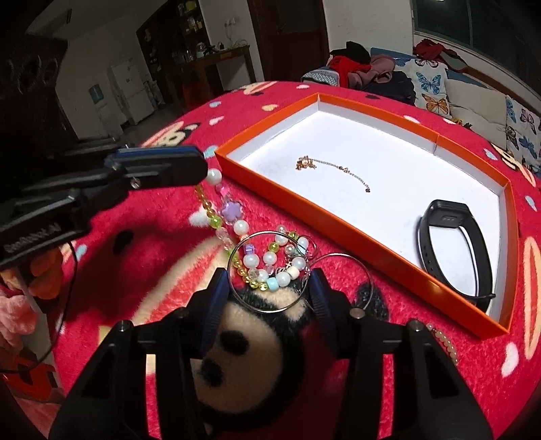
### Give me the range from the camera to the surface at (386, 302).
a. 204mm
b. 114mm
b

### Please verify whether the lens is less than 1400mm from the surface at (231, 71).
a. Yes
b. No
b

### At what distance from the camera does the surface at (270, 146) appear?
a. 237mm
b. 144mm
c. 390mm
a

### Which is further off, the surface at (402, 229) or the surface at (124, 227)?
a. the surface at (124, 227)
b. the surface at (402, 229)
a

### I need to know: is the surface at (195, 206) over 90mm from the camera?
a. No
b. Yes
b

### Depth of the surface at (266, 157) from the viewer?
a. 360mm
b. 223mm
b

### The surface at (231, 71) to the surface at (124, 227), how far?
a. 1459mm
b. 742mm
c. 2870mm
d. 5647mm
c

